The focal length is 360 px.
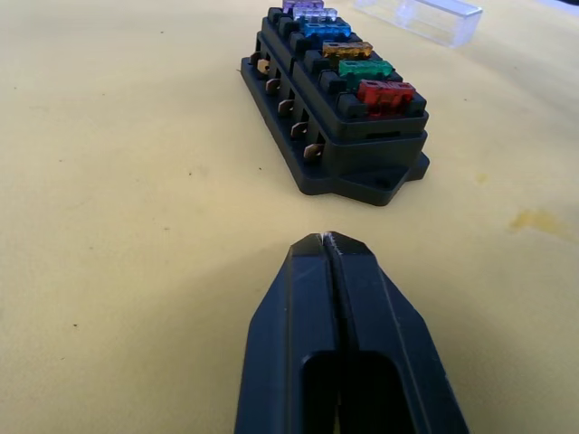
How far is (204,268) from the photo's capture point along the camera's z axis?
0.101 meters

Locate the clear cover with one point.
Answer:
[419, 19]

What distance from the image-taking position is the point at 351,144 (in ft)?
0.381

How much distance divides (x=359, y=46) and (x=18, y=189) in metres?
0.131

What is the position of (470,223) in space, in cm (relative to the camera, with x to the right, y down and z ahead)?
(6.6, 0.2, 12.9)

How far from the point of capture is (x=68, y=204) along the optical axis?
0.111 meters

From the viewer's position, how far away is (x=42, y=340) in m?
0.083

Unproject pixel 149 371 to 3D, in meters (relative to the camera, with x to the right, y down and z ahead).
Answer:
(-0.032, 0.035, 0.081)

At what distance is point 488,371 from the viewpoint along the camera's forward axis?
8.9cm

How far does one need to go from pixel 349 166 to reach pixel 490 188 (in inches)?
2.63

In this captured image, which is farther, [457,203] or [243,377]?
[457,203]

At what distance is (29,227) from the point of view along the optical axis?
4.09 inches

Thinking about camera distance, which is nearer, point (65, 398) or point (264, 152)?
point (65, 398)

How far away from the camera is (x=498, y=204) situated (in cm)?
13.9

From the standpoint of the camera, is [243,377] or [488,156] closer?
[243,377]

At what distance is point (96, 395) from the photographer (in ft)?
0.253

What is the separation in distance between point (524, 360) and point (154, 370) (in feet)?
0.309

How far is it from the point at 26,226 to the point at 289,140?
89mm
